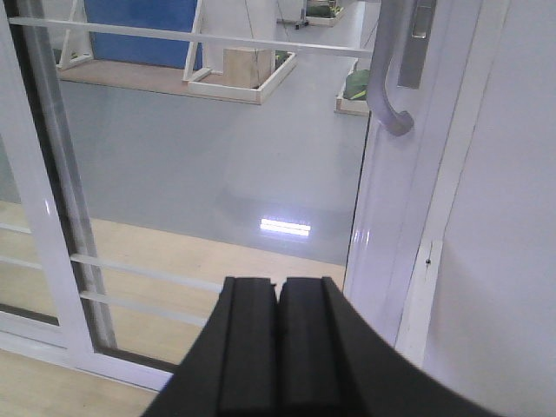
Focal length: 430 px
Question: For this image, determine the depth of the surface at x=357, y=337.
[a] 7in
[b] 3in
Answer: b

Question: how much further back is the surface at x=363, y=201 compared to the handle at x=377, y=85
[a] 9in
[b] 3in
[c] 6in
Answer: c

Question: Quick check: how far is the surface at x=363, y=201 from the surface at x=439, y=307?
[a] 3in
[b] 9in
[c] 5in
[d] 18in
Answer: b

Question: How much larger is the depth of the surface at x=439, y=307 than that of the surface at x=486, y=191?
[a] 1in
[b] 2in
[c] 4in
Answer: c

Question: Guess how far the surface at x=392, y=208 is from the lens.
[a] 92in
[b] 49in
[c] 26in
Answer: c

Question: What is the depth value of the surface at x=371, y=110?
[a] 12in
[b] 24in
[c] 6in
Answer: b

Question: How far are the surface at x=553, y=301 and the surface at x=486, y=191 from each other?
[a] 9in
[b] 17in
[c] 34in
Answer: a

